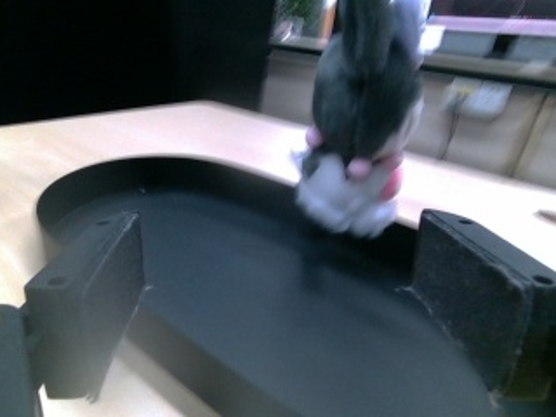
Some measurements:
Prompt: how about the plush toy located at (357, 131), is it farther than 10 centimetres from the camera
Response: yes

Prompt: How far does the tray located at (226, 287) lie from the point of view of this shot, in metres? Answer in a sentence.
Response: Looking through the camera, the tray located at (226, 287) is about 0.209 metres away.

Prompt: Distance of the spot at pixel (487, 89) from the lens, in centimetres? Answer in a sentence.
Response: The distance from the camera to the spot at pixel (487, 89) is 124.3 centimetres.

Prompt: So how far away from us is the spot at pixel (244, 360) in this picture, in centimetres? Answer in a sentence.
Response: Measured from the camera, the spot at pixel (244, 360) is 16.6 centimetres away.

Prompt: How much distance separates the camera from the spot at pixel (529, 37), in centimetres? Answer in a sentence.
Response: The spot at pixel (529, 37) is at a depth of 149.9 centimetres.

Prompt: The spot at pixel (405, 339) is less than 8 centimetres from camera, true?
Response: no

